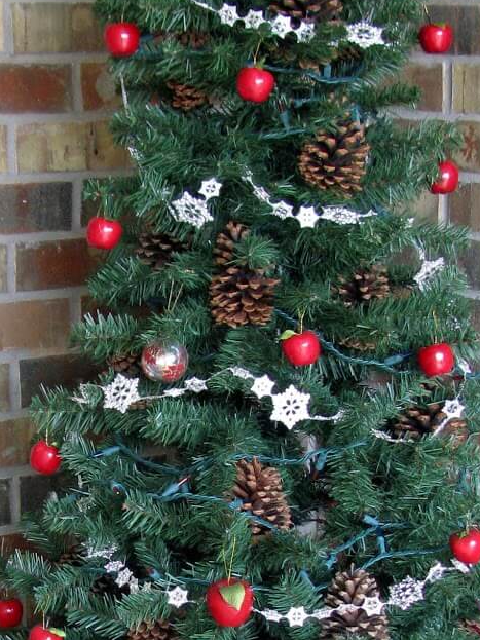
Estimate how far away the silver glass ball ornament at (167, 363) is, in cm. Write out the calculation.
Opposite edges: (140, 363), (188, 363)
True size: about 5.8 cm
Size in pixels = 188 - 140 = 48 px
Focal length: about 1590 px
Distance = focal length * true size / size in pixels = 1590 * 5.8 / 48 = 192.1 cm
